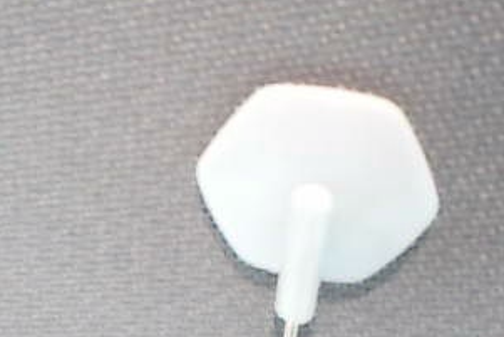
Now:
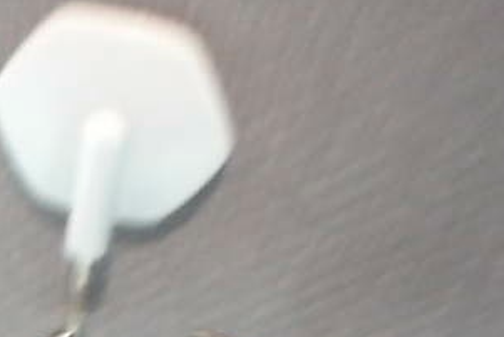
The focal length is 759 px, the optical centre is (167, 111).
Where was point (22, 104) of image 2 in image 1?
[228, 180]
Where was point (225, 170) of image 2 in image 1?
[432, 227]
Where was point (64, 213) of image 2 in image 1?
[274, 275]
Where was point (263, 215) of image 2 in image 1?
[473, 265]
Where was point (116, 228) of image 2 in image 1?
[325, 286]
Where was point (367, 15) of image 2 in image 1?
out of view
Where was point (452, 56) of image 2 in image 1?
out of view
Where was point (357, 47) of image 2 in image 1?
out of view
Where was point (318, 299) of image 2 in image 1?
out of view
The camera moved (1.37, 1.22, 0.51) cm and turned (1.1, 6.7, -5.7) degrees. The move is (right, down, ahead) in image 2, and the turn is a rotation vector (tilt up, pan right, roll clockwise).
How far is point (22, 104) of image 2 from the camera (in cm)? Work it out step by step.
Same point in image 1: (228, 180)
Lens distortion: small
With the camera's turn undone = (228, 180) rotated by (-1.1, -6.7, 5.7) degrees = (131, 196)
Disparity in x = 131 - 22 = 109 px
Pixels from centre = 131 - 167 = -36 px
Depth = (focal length * move right - pixels from centre * move ahead) / disparity = (759 * 1.37 - (-36) * 0.51) / 109 = (1039.83 - (-18.36)) / 109 = 1058.19 / 109 = 9.7 cm
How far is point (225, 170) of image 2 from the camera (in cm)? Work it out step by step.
Same point in image 1: (432, 227)
Lens distortion: small
With the camera's turn undone = (432, 227) rotated by (-1.1, -6.7, 5.7) degrees = (324, 259)
Disparity in x = 324 - 225 = 99 px
Pixels from centre = 324 - 167 = 157 px
Depth = (focal length * move right - pixels from centre * move ahead) / disparity = (759 * 1.37 - 157 * 0.51) / 99 = (1039.83 - 80.07) / 99 = 959.76 / 99 = 9.7 cm
